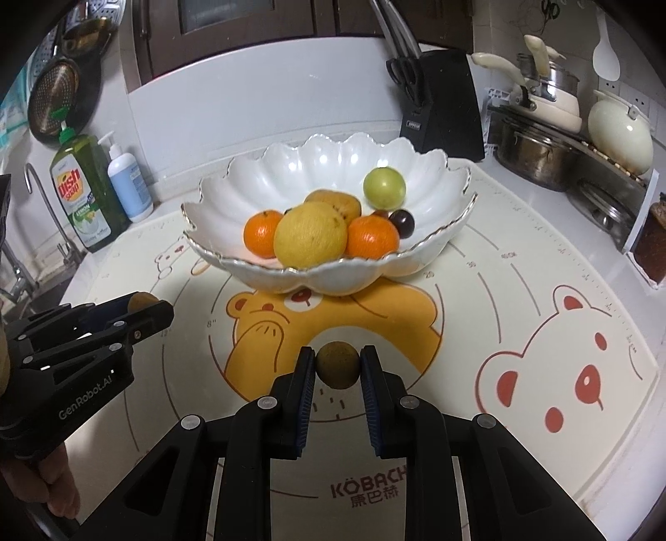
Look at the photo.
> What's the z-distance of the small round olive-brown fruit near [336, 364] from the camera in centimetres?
11.1
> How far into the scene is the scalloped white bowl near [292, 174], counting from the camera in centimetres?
32.4
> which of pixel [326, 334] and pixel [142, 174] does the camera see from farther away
pixel [142, 174]
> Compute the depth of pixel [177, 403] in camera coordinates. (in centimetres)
14.9
